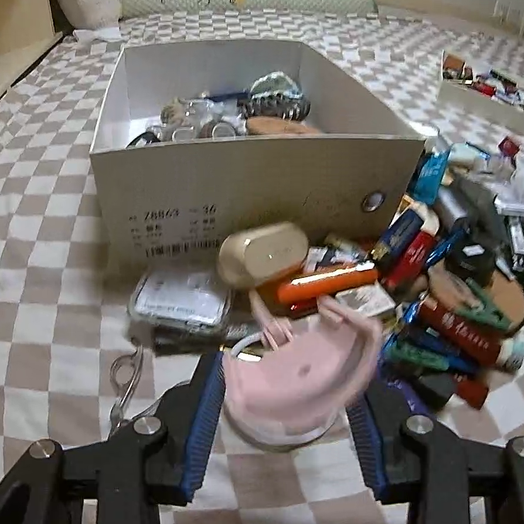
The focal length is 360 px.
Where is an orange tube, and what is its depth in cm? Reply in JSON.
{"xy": [333, 279], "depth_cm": 27.9}
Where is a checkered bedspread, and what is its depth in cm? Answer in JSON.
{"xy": [1, 327], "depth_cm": 22.4}
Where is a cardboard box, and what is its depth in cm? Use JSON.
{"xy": [170, 200], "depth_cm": 24.9}
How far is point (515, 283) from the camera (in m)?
0.288
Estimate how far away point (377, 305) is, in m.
0.271
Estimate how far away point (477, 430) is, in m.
0.217
